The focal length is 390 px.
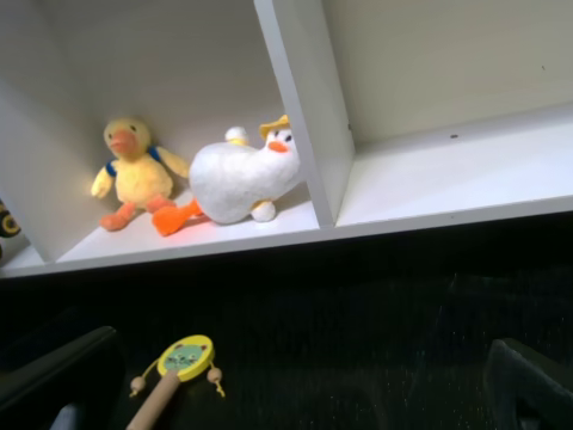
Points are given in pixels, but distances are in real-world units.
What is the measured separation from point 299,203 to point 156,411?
7.60 inches

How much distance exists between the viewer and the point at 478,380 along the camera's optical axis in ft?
0.76

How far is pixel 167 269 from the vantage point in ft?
1.56

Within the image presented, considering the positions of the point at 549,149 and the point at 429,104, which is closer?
the point at 549,149

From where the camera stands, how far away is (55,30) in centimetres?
40.1

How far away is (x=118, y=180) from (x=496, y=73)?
1.236 feet

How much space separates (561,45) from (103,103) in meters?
0.44

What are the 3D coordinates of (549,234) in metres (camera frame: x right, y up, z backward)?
(0.221, -0.017, -0.311)

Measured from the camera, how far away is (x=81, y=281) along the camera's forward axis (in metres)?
0.52

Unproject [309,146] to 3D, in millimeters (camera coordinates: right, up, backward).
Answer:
(16, 46, -263)

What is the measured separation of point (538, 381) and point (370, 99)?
335 mm

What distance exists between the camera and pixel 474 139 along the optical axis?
1.089 ft

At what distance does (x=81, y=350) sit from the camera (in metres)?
0.08

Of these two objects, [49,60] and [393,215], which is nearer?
[393,215]

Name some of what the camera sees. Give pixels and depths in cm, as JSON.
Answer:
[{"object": "yellow duck", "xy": [135, 167], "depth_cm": 40.5}, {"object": "white duck", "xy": [242, 177], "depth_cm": 31.1}]

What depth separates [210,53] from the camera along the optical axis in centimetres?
37.7

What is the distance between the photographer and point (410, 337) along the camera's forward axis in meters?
0.28

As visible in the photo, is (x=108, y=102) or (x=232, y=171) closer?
(x=232, y=171)
